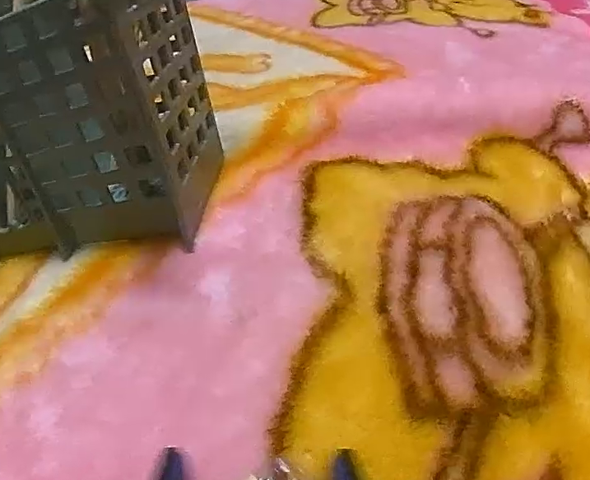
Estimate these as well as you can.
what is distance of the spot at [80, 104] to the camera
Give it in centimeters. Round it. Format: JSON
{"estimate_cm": 16}
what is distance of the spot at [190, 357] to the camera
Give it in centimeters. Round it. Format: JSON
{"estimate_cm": 15}
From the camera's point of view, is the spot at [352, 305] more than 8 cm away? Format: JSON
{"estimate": true}
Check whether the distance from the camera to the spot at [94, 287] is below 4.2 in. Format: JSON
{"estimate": false}
